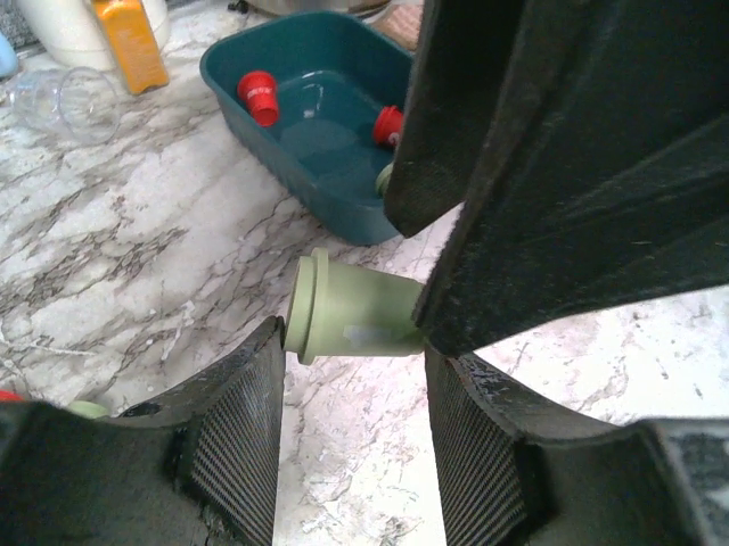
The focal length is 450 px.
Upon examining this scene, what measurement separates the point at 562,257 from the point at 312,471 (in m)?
0.229

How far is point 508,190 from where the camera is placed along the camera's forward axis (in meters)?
0.073

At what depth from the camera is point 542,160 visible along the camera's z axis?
2.68 inches

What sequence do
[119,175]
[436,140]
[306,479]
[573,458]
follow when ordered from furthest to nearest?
[119,175]
[306,479]
[436,140]
[573,458]

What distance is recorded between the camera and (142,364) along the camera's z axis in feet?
0.973

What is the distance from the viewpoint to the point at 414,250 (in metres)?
0.359

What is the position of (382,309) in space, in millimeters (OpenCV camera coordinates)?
(5, 11, 135)

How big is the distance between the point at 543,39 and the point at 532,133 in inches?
0.50

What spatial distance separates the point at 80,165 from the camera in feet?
1.287

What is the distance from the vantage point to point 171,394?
87mm

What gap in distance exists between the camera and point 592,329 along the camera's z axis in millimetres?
328

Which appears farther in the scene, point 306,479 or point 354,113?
point 354,113

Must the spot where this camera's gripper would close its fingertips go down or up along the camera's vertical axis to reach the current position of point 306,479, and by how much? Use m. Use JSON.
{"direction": "down", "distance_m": 0.104}

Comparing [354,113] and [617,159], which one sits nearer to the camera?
[617,159]

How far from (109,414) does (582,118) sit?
308mm

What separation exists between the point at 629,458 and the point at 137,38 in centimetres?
49.7

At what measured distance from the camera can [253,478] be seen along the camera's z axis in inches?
3.77

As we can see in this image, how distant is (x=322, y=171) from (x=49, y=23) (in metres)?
0.304

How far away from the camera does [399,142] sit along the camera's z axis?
0.437ft

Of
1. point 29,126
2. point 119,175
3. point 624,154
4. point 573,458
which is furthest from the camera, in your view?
point 29,126

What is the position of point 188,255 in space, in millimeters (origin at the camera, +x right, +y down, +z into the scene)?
(-137, -15, 346)

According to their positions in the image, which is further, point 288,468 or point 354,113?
point 354,113

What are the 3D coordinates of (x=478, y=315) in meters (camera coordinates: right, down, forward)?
(0.024, 0.009, 0.094)

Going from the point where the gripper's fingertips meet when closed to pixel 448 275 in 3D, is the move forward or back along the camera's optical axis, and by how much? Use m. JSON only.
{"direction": "back", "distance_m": 0.061}

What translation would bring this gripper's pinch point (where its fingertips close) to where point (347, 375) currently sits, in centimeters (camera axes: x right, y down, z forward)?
(-0.5, 5.0, 15.0)

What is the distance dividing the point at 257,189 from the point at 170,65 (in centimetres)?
21.4

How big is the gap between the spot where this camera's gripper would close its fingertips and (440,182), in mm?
57
